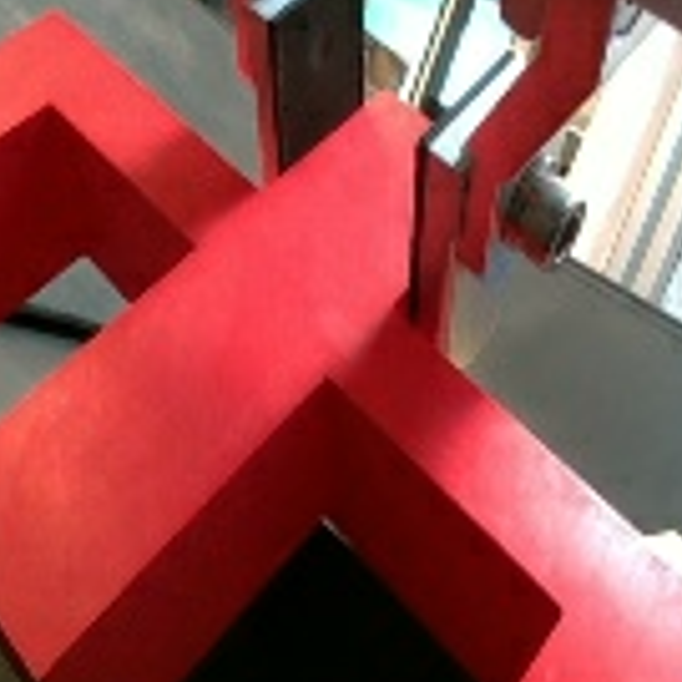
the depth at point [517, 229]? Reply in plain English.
Close to 11.8 centimetres.

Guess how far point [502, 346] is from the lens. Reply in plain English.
Approximately 58.3 centimetres.

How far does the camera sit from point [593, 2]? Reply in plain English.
Somewhere near 9.7 centimetres.

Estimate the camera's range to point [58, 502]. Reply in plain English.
I'd estimate 10.6 centimetres.

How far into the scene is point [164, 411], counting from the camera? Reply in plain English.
That's 11.3 centimetres.

